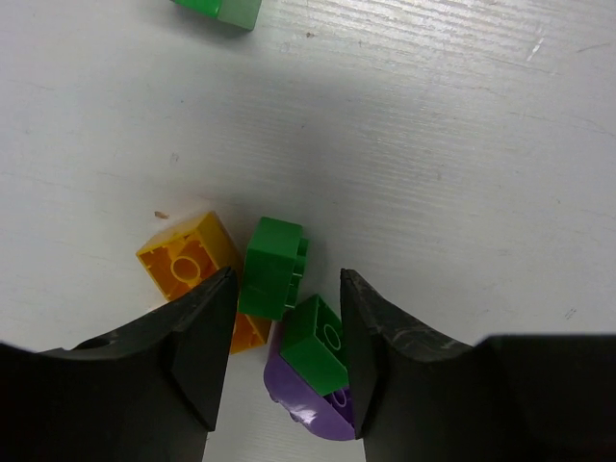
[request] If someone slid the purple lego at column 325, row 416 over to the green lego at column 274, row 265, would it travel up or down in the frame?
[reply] up
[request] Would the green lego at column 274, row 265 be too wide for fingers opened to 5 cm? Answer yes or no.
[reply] No.
